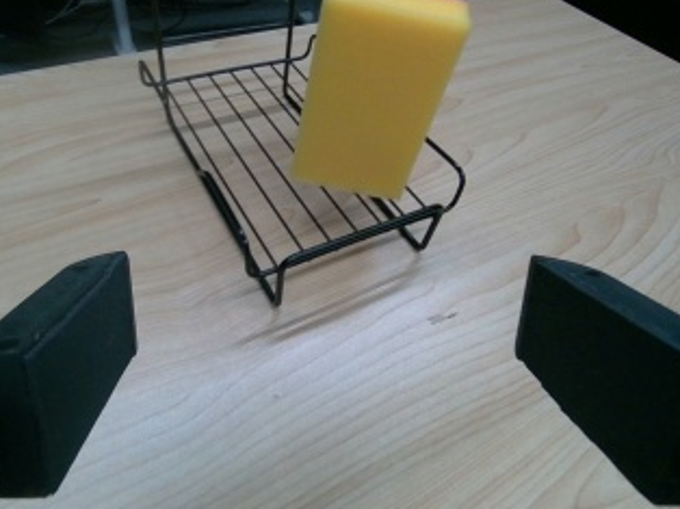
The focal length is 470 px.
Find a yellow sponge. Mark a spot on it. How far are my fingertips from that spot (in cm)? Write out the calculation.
Where the fingertips would meet: pixel (319, 280), depth ~ 11.4 cm
Yellow sponge: pixel (393, 31), depth ~ 21.5 cm
Ahead = object depth - fingertip depth = 21.5 - 11.4 = 10.1 cm
Right of the fingertips ~ 4.2 cm
Down from the fingertips ~ -10.8 cm
Total distance = sqrt(ahead**2 + right**2 + down**2) = sqrt(10.1**2 + 4.2**2 + (-10.8)**2) = 15.4 cm
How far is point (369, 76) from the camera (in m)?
0.232
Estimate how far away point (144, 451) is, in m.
0.217
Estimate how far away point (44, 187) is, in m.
0.317
